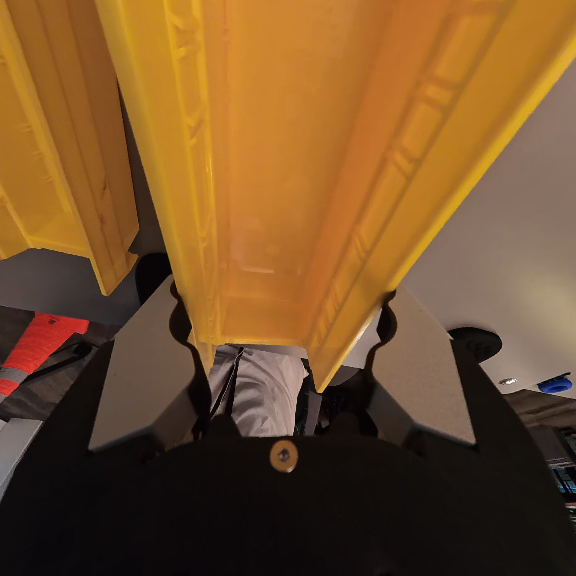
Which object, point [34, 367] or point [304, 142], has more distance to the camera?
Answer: Point [34, 367], it's more distant.
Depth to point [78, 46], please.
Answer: 5.6 in.
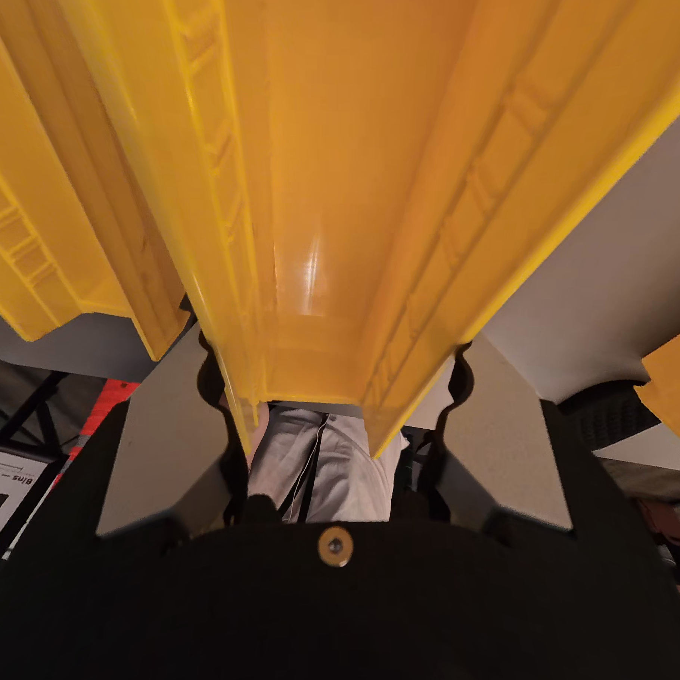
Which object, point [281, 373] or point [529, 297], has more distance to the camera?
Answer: Point [529, 297], it's more distant.
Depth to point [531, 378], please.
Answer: 15.4 in.
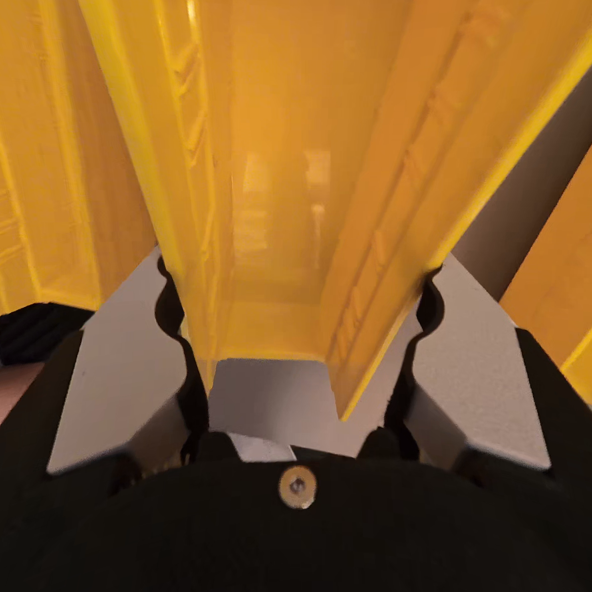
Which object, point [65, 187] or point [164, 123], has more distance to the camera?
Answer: Point [65, 187], it's more distant.
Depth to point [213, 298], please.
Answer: 7.3 in.
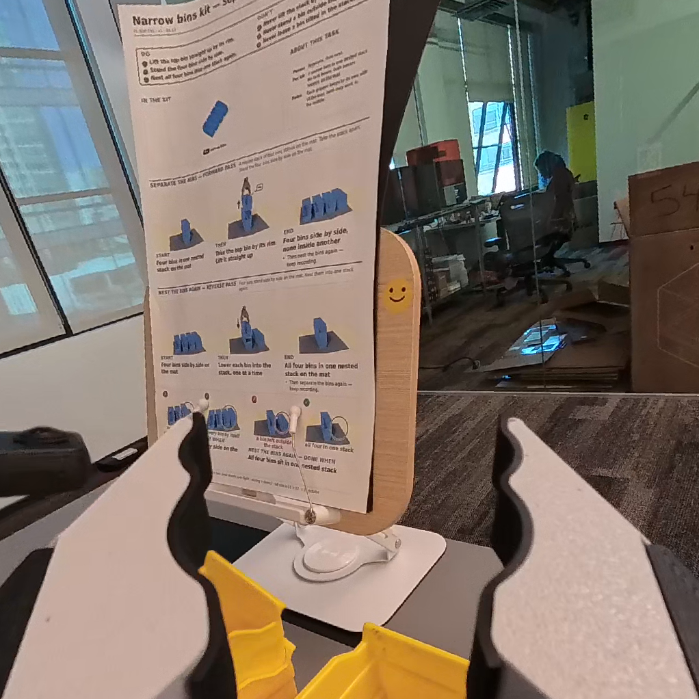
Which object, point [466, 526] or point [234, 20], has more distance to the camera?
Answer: Point [466, 526], it's more distant.
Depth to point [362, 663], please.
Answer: 13.0 in.
